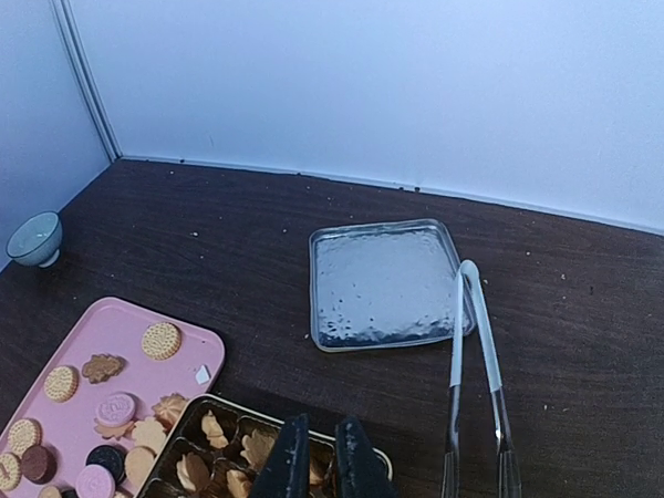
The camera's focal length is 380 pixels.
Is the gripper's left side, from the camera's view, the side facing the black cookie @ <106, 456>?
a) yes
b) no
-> a) yes
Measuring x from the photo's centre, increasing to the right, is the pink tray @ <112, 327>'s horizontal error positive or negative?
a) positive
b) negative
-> b) negative
